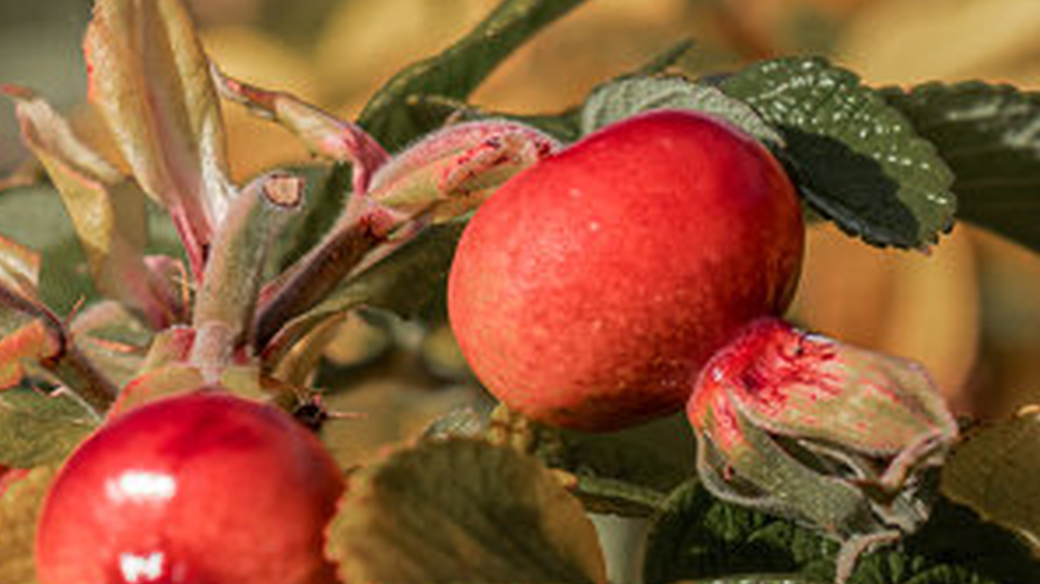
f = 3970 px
Estimate how far from the lens the red rosehip fruit at <625, 267> is.
(A) 0.553 m
(B) 0.252 m
B
i need the depth for the spot at pixel <386, 547>
(A) 0.064 m
(B) 0.238 m
(C) 0.123 m
B
Say the depth of the spot at pixel <520, 246>.
(A) 0.066 m
(B) 0.502 m
(C) 0.129 m
(D) 0.255 m
D
From the spot at pixel <803, 148>, how far is the red rosehip fruit at <625, 267> (meters)?
0.021 m
In this image, is the spot at pixel <803, 148> over 0.1 m away from the camera?
(A) No
(B) Yes
B
Under 0.17 m from the camera, the spot at pixel <828, 435>?
(A) No
(B) Yes
A
